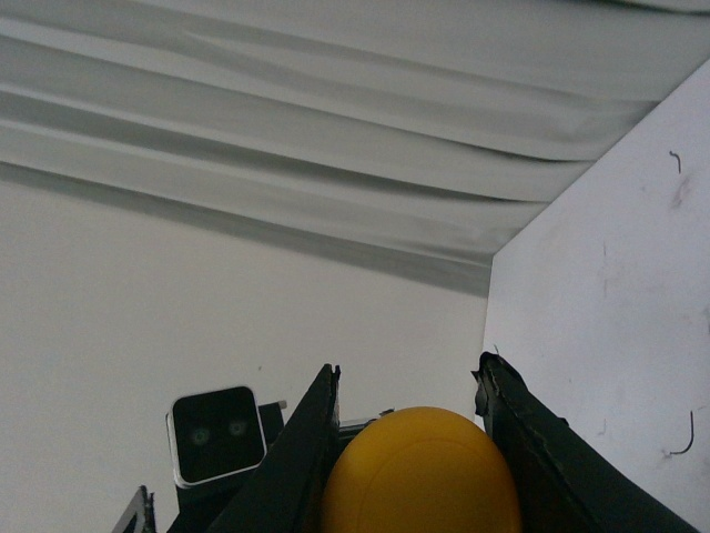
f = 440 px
lens-to-point at (556, 180) distance - 25.5 inches
more distant: the point at (634, 138) or the point at (514, 338) - the point at (514, 338)
lens-to-point at (413, 28) distance - 16.1 inches
